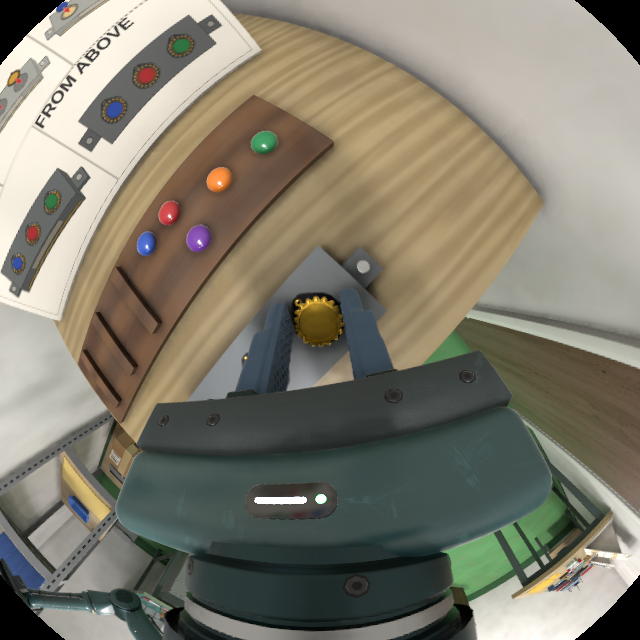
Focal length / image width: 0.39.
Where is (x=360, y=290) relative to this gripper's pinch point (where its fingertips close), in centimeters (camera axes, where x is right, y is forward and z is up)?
(2.9, 0.4, 1.3)

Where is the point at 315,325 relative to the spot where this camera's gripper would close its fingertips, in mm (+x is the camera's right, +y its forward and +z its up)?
(0, 3, -10)

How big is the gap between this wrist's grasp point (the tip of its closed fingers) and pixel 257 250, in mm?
72

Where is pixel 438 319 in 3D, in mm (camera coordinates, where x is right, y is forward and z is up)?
(94, 181, 0)

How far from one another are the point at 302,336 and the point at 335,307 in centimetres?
2.8

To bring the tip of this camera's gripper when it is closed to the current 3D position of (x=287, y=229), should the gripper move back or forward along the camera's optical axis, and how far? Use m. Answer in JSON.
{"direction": "forward", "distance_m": 0.026}

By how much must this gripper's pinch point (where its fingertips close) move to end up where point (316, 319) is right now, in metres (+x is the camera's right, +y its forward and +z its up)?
(0.001, 0.003, -0.006)

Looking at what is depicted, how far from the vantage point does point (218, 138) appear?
0.16 meters

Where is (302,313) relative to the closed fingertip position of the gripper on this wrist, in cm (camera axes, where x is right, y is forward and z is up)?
(-0.8, 0.3, -0.2)

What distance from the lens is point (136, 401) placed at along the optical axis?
21.0 centimetres

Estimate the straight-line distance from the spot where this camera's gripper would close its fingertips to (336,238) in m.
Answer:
0.06

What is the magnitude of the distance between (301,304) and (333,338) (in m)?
0.03

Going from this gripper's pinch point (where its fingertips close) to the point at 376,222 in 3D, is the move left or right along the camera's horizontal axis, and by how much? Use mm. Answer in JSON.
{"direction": "right", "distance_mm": 46}

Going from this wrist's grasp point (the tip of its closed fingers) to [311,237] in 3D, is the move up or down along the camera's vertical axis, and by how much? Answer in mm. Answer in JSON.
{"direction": "up", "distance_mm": 56}

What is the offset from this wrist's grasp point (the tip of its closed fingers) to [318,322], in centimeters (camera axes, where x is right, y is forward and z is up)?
(0.2, 0.3, -0.8)

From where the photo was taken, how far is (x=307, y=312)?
0.509ft

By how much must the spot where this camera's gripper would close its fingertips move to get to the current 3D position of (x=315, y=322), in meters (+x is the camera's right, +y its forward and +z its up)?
(0.000, 0.003, -0.008)

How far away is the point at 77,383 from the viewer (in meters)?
0.55

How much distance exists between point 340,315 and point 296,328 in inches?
1.14

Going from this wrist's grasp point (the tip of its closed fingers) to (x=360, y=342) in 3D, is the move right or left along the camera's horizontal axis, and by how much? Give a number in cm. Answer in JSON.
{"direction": "right", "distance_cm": 1.9}
